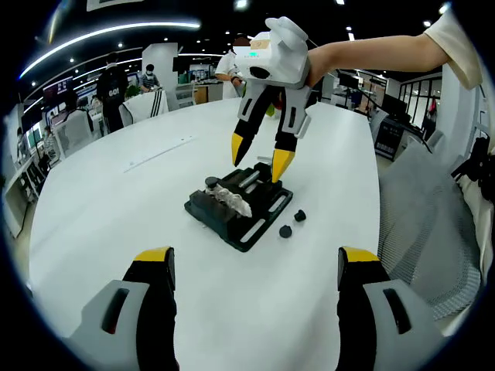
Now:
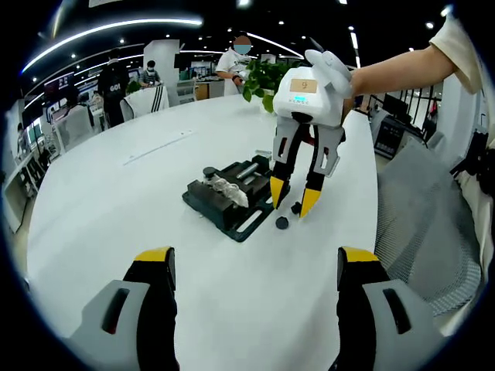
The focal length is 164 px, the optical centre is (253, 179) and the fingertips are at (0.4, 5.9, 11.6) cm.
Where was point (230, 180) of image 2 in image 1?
[233, 190]
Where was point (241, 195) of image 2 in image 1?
[244, 205]
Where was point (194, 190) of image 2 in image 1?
[196, 200]
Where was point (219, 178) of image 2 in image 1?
[221, 189]
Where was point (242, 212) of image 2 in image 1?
[245, 222]
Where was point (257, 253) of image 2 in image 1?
[260, 261]
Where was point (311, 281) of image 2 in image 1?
[313, 288]
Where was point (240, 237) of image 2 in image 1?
[244, 247]
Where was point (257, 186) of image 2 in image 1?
[260, 194]
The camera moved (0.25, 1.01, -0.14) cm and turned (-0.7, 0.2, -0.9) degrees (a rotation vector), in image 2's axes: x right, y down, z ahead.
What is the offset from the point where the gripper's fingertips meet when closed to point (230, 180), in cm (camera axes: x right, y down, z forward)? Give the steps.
Match in image 1: (233, 190)
Lens distortion: small
Without the rotation = (233, 190) rotated by (0.7, -0.2, 0.9) degrees = (232, 188)
Disparity in y = 188 - 180 = 8 px, too small to triangulate
Depth by eye ≈ 24.5 cm
Right of the camera = (x - centre x) · depth / focal length = (230 - 253) · 24.5 / 164 = -3.4 cm
Down from the camera = (y - centre y) · depth / focal length = (180 - 179) · 24.5 / 164 = 0.1 cm
Offset = (right, down, depth) - fingertips = (-3.4, 0.1, 24.5) - (0.4, 5.9, 11.6) = (-3.8, -5.8, 12.9) cm
Between the fingers? no
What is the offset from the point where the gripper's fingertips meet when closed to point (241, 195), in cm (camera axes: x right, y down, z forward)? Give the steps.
Match in image 1: (244, 205)
Lens distortion: small
Without the rotation = (244, 205) rotated by (0.7, -0.2, 0.9) degrees = (243, 203)
Disparity in y = 203 - 195 = 8 px, too small to triangulate
Depth by eye ≈ 22.0 cm
Right of the camera = (x - centre x) · depth / focal length = (241 - 253) · 22.0 / 164 = -1.6 cm
Down from the camera = (y - centre y) · depth / focal length = (195 - 179) · 22.0 / 164 = 2.1 cm
Offset = (right, down, depth) - fingertips = (-1.6, 2.1, 22.0) - (0.4, 5.9, 11.6) = (-2.0, -3.8, 10.4) cm
Between the fingers? no
